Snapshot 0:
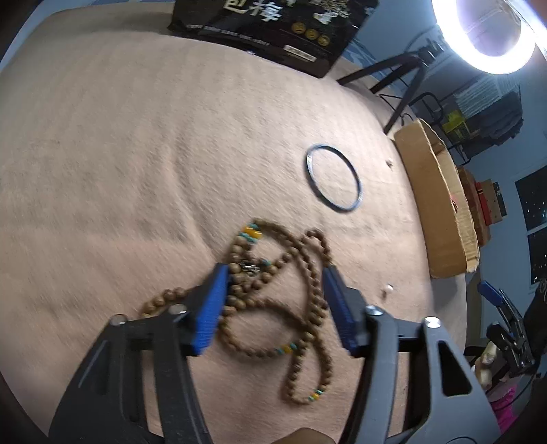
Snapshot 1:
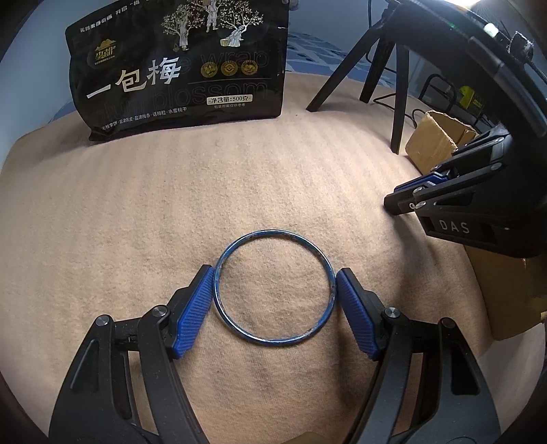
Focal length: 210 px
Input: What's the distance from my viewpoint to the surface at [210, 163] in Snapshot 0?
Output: around 13.9 centimetres
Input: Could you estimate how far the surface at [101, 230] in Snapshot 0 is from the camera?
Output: around 9.2 centimetres
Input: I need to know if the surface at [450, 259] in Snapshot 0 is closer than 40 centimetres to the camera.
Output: yes
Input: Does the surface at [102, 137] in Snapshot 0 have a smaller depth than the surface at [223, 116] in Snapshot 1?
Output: yes
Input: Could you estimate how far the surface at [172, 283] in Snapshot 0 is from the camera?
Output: around 10.5 centimetres
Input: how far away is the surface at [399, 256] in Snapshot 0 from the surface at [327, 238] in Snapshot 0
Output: around 11.7 centimetres
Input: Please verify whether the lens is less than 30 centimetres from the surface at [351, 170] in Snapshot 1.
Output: yes
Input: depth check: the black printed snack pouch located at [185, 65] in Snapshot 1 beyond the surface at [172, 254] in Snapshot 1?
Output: yes
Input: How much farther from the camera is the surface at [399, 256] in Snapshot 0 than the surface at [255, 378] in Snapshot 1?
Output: 12.7 centimetres
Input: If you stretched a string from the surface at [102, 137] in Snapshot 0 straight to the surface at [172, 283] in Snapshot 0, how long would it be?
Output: around 11.3 centimetres
